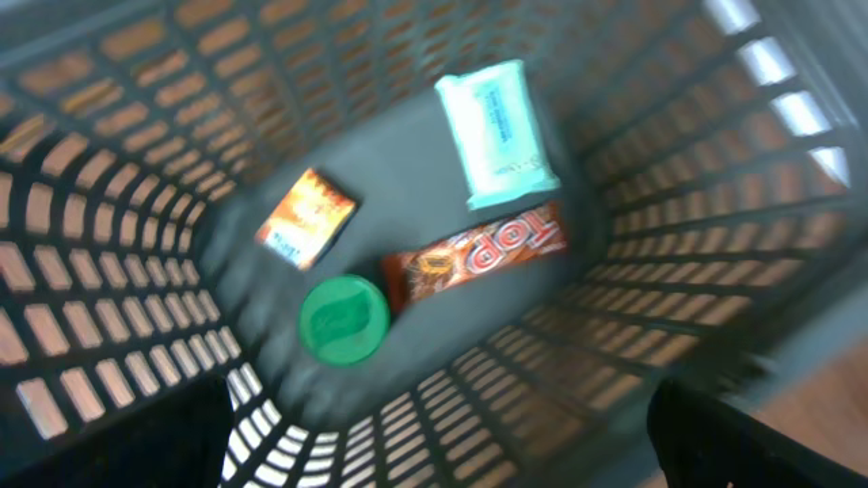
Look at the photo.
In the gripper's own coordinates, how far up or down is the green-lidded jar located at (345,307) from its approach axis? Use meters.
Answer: down: 0.109
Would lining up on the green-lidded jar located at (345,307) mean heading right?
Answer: No.
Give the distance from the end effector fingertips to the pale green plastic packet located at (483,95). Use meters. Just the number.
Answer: 0.366
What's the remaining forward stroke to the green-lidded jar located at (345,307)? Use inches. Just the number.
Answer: 7.7
